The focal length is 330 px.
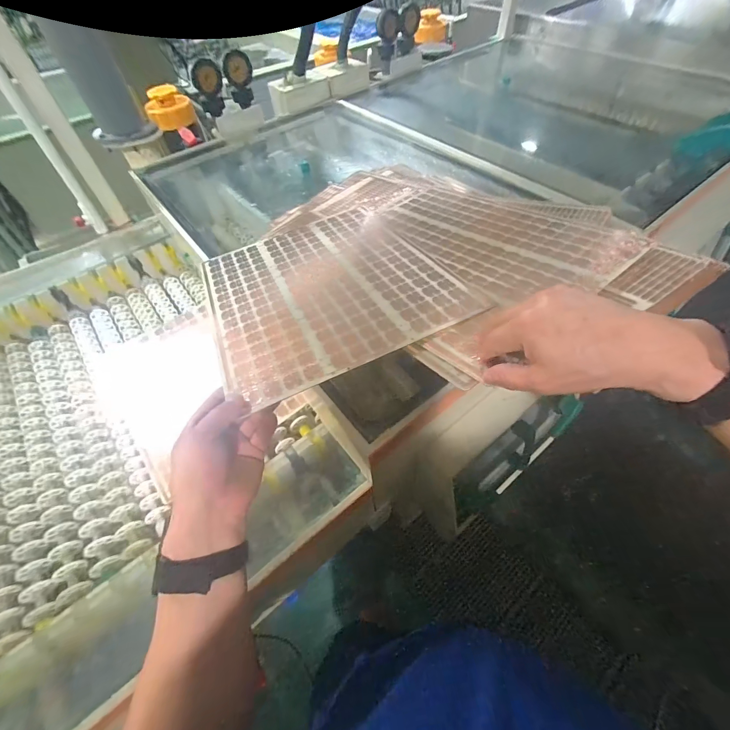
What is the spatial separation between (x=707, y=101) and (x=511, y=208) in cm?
96.5

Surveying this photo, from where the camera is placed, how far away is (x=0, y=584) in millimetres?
513

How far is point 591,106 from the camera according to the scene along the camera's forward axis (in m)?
1.197

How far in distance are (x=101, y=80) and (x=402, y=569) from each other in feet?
4.149

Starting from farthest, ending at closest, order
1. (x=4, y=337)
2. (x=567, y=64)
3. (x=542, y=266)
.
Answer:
1. (x=567, y=64)
2. (x=4, y=337)
3. (x=542, y=266)

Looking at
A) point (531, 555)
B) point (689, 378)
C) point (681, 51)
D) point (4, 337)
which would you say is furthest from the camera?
point (681, 51)

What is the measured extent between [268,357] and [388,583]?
1.806ft

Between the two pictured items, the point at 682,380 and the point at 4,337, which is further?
the point at 4,337

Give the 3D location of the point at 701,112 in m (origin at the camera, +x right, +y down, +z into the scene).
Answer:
(0.988, -0.740, 0.981)

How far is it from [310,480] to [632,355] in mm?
465

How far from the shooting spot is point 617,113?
1124 millimetres

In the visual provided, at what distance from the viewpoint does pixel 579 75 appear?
3.867 ft

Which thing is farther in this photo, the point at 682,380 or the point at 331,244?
the point at 331,244

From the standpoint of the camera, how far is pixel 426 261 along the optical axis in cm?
49.6

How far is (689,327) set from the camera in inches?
9.09

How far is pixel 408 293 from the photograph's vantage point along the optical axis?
452 mm

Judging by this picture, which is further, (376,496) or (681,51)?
(681,51)

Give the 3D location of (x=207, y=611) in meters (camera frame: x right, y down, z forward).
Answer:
(-0.133, 0.208, 0.282)

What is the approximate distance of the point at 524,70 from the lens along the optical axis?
50.27 inches

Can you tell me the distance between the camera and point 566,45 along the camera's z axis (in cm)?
115.6

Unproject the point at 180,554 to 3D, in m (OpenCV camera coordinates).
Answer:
(-0.160, 0.165, 0.290)

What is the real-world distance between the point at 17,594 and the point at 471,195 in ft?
3.185

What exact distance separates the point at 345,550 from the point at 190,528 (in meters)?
0.441
